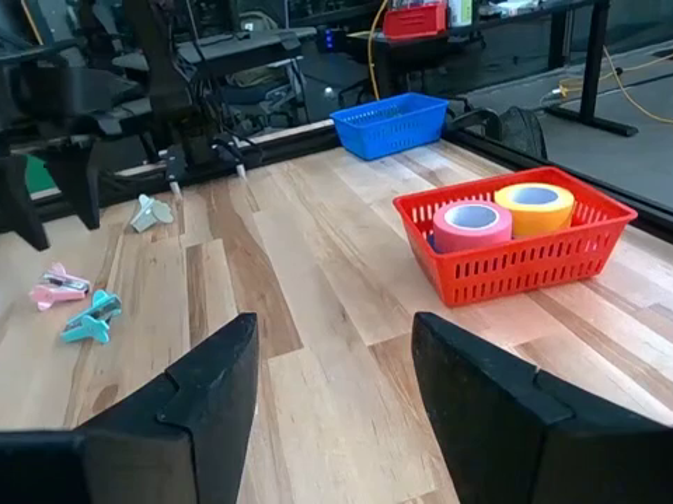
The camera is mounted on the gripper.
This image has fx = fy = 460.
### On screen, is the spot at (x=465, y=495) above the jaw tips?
no

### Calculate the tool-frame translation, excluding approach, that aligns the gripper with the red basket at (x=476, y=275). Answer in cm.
12.4 cm right / 8.0 cm down

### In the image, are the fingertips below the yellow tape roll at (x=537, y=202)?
yes

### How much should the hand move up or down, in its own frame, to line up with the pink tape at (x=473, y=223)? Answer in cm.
5.2 cm down

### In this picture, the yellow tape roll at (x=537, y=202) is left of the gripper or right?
right

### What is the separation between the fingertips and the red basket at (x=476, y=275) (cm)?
26.4 cm

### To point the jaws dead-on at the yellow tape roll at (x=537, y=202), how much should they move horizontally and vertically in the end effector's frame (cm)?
18.9 cm right / 3.7 cm down

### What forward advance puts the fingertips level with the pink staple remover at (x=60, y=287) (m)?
0.337 m

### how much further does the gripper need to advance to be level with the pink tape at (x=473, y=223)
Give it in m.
0.261 m

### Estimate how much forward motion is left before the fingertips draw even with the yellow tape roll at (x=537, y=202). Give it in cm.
27.1 cm

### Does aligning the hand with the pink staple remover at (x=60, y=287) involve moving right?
no

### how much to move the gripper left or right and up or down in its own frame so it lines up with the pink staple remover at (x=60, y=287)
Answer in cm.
25.8 cm left / 14.6 cm down

